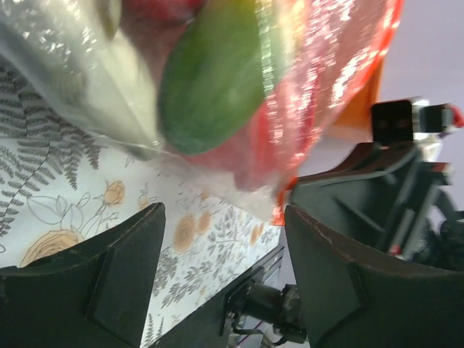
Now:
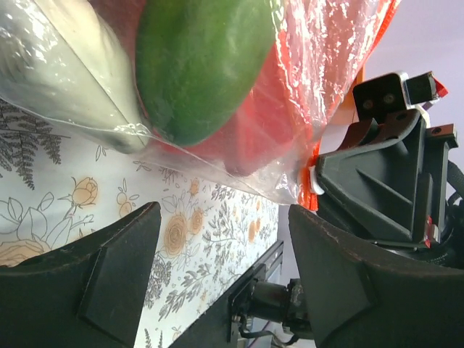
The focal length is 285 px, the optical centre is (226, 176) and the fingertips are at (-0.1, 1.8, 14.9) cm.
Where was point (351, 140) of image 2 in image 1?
[348, 162]
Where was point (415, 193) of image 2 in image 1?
[389, 224]
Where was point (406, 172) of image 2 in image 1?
[388, 202]
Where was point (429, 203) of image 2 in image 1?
[401, 234]
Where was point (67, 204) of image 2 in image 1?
[100, 202]
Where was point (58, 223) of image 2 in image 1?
[91, 218]
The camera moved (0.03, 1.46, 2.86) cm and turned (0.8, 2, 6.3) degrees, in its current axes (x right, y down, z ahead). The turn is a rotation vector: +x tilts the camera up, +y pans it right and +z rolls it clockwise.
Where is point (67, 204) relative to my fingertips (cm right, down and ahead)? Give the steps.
In image 1: (100, 202)
Lens distortion: small
Without the rotation = (100, 202) rotated by (-0.8, -2, -6.3) degrees = (92, 221)
Shift in x = 92 − 67 = 25 px
Pixels from centre = 92 − 226 = -134 px
Depth = (focal length × move right − pixels from centre × move ahead) ÷ shift = (285 × 0.03 − (-134) × 2.86) ÷ 25 = (8.55 − (-383.24)) ÷ 25 = 391.79 ÷ 25 = 15.7 cm
Right of the camera = (x − centre x) × depth ÷ focal length = (67 − 226) × 15.7 ÷ 285 = -8.8 cm
Down from the camera = (y − centre y) × depth ÷ focal length = (204 − 176) × 15.7 ÷ 285 = 1.5 cm
Offset = (right, down, depth) − fingertips = (-8.8, 1.5, 15.7) − (-0.1, 1.8, 14.9) = (-8.7, -0.3, 0.8) cm
Would the fingertips close on that exact spot? no
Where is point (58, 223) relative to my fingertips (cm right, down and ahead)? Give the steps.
In image 1: (91, 218)
Lens distortion: small
Without the rotation = (91, 218) rotated by (-0.8, -2, -6.3) degrees = (84, 238)
Shift in x = 84 − 58 = 26 px
Pixels from centre = 84 − 226 = -142 px
Depth = (focal length × move right − pixels from centre × move ahead) ÷ shift = (285 × 0.03 − (-142) × 2.86) ÷ 26 = (8.55 − (-406.12)) ÷ 26 = 414.67 ÷ 26 = 15.9 cm
Right of the camera = (x − centre x) × depth ÷ focal length = (58 − 226) × 15.9 ÷ 285 = -9.4 cm
Down from the camera = (y − centre y) × depth ÷ focal length = (223 − 176) × 15.9 ÷ 285 = 2.6 cm
Offset = (right, down, depth) − fingertips = (-9.4, 2.6, 15.9) − (-0.1, 1.8, 14.9) = (-9.3, 0.8, 1.0) cm
Would the fingertips close on that exact spot? no
